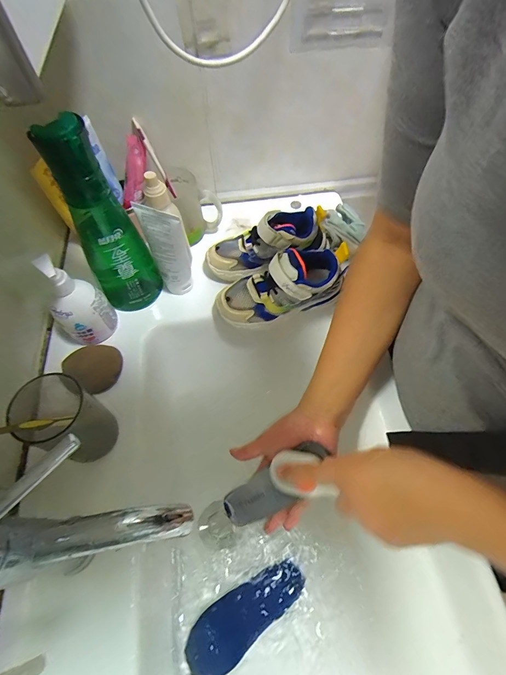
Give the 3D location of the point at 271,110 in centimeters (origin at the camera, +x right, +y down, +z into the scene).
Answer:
(2.8, -34.1, 50.8)

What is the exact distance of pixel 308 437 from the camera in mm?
397

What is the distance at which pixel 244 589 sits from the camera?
0.420m

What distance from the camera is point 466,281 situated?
6.69 inches

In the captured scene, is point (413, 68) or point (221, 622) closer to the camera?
point (413, 68)

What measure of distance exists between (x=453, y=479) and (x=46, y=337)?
495 mm

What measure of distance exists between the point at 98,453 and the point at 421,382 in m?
0.361

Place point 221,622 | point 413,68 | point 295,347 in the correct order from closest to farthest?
1. point 413,68
2. point 221,622
3. point 295,347

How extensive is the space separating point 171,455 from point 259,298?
248mm

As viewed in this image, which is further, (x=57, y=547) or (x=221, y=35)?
(x=221, y=35)

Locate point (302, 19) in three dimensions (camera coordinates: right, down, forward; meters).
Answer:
(0.059, -0.382, 0.405)

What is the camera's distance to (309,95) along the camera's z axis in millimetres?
492

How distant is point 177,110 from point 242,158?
0.377 feet

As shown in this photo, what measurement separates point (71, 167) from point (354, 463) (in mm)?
392

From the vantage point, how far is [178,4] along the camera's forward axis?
0.370 metres

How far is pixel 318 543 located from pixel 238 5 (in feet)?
2.137

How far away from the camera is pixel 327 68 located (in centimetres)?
45.6

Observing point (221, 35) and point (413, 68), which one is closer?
point (413, 68)

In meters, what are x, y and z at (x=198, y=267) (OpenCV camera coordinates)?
(-0.094, -0.121, 0.584)

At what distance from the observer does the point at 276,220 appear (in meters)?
0.494

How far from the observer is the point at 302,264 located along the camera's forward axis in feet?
1.361

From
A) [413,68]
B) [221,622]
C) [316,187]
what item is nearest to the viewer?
[413,68]

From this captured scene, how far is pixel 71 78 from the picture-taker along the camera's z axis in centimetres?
35.2
